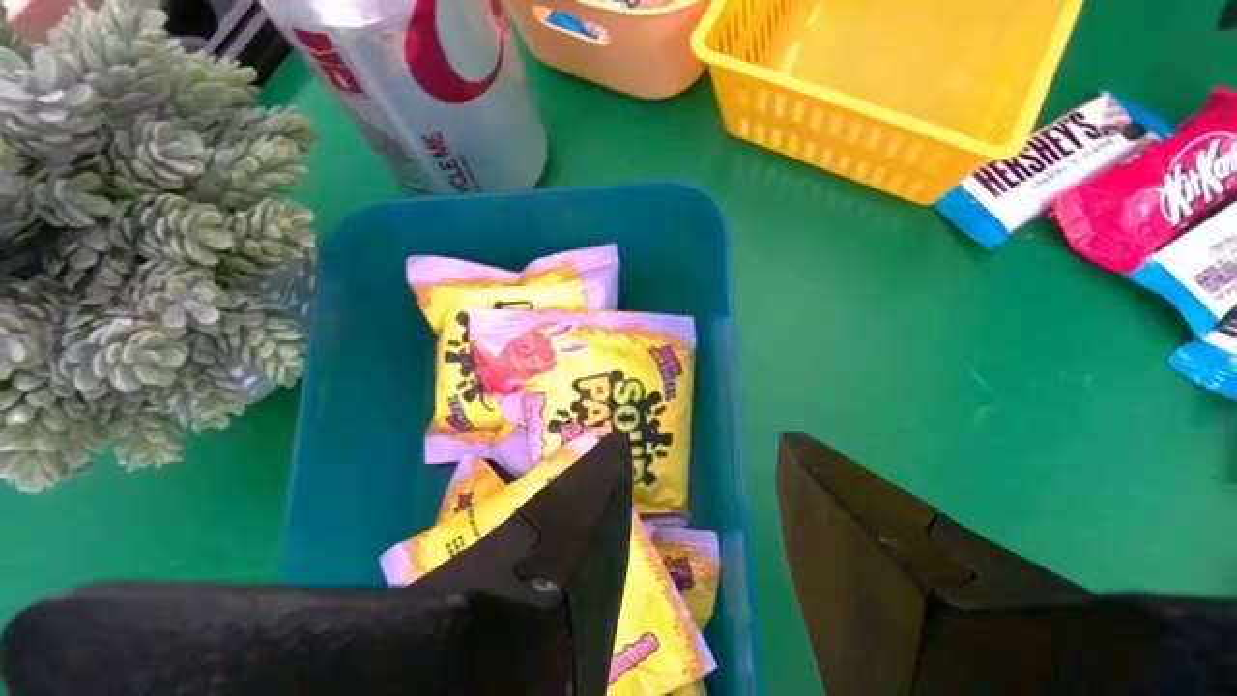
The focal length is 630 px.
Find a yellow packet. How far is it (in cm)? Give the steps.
Pixel: (590, 374)
Edge pixels: (501, 407), (690, 415)
Span in pixels = sqrt((690 - 501)**2 + (415 - 407)**2) = 189 px
True span ~ 6.4 cm
Depth = focal length * true span / span in pixels = 630 * 6.4 / 189 = 21.3 cm
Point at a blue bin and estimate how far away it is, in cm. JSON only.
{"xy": [368, 490], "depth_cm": 20.2}
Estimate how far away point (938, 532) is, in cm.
6.8
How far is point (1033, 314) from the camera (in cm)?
23.3
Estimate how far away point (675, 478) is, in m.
0.21
